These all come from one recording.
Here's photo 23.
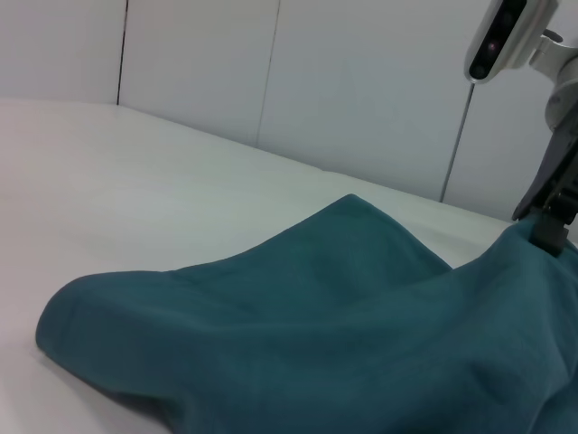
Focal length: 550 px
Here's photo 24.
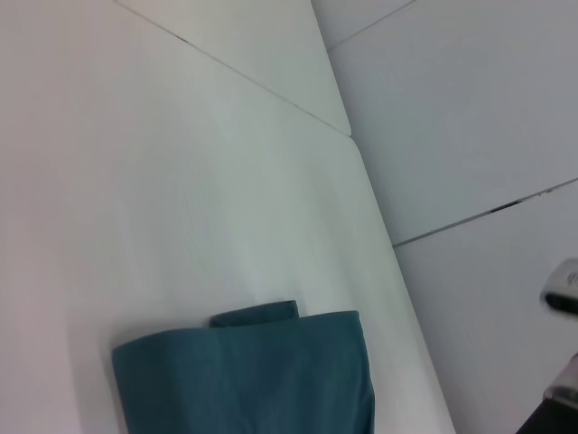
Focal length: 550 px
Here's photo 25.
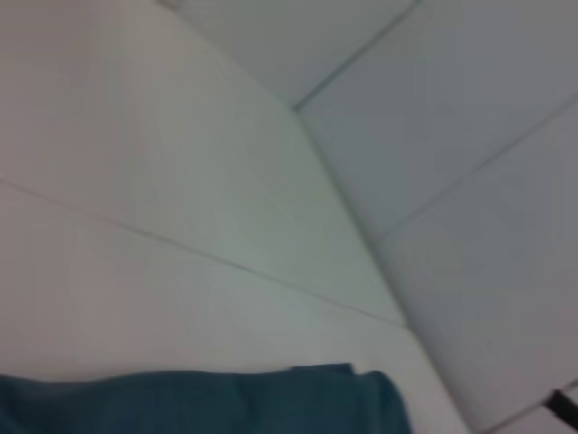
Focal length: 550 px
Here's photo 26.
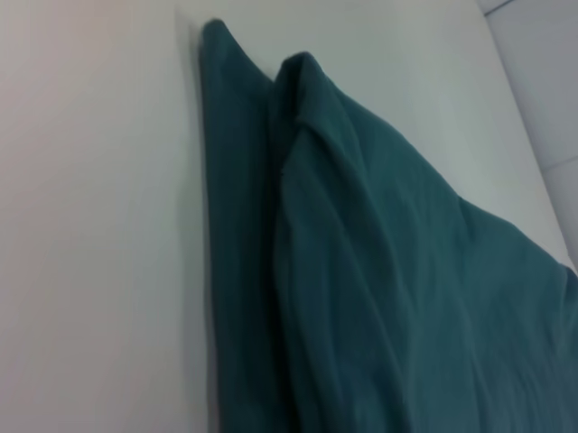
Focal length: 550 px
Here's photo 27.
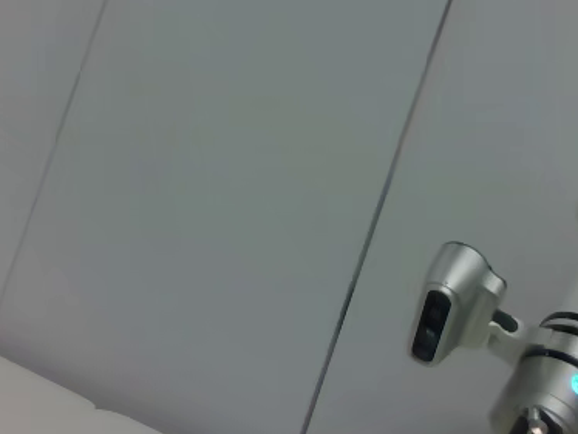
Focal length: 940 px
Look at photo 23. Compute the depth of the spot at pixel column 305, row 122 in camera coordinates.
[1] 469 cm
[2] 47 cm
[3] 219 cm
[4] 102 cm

[4]

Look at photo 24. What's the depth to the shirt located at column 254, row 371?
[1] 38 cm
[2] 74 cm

[1]

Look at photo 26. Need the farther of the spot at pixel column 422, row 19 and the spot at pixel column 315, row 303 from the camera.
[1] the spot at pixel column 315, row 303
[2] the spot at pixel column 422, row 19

[2]

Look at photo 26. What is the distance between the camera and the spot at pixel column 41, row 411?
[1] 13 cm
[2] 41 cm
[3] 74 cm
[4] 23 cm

[1]

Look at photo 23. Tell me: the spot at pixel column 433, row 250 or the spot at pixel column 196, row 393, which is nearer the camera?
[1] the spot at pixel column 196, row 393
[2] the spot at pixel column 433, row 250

[1]

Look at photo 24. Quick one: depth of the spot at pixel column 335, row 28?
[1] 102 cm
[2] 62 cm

[1]

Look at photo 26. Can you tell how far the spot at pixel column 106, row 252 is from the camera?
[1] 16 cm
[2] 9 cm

[1]

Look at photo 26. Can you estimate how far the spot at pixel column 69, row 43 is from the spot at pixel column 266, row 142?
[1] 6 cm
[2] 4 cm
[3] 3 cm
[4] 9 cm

[4]

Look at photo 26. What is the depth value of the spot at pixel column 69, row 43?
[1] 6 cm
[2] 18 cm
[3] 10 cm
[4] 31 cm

[2]

